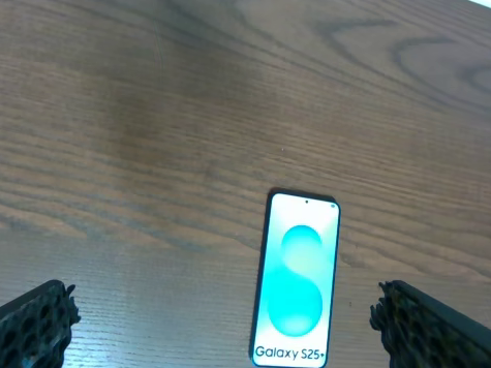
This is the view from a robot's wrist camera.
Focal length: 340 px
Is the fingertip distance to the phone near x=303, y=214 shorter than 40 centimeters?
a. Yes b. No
a
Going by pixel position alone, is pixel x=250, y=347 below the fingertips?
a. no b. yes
b
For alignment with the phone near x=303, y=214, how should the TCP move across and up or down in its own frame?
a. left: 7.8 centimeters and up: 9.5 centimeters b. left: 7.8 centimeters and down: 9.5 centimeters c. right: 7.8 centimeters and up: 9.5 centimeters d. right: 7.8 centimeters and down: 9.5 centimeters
d
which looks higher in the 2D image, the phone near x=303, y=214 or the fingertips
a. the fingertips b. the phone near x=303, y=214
b
